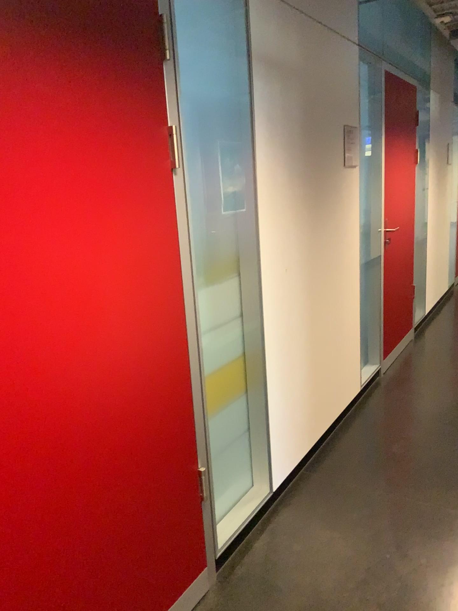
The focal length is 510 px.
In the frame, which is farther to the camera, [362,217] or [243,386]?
[362,217]

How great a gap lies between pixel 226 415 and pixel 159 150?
1.16 m

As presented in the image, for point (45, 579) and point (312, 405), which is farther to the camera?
point (312, 405)

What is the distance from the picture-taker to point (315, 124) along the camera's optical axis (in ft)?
8.05

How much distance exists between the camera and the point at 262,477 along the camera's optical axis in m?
2.27

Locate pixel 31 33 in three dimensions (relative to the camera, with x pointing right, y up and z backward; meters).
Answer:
(-0.43, 0.58, -1.10)

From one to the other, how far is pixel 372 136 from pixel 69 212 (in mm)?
2526

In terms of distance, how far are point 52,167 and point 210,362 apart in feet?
3.46

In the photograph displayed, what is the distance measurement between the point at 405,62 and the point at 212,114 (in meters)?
2.52

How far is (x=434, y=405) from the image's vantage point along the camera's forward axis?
3.17m

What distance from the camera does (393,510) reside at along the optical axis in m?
2.22

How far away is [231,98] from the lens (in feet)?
6.28

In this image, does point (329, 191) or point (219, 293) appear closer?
point (219, 293)

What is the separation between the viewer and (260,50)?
1.97 meters

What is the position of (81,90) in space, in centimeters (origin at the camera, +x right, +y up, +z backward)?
(-36, 51, -123)

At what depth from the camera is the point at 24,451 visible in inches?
45.6

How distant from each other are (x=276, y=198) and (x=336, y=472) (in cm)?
140

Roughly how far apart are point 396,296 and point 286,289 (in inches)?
81.0

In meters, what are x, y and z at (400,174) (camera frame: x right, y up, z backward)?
(1.30, 0.94, -3.83)

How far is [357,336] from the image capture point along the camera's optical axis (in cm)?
325

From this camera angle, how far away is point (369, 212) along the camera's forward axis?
3299 millimetres

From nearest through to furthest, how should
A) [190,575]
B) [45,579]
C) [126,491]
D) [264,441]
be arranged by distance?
[45,579], [126,491], [190,575], [264,441]

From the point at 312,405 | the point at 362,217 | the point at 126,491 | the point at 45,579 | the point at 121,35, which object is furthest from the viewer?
the point at 362,217
